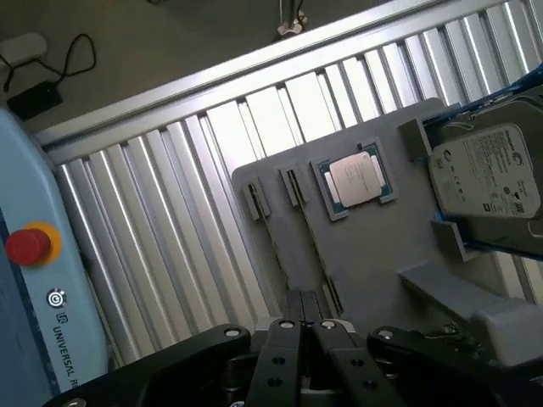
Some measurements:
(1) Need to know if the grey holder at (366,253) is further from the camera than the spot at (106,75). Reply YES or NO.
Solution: NO
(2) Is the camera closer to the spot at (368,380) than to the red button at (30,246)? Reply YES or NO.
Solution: YES
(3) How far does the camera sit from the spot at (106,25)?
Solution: about 117.1 cm
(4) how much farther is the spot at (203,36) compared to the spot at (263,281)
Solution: about 83.9 cm
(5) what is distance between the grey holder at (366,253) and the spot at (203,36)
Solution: about 111.6 cm
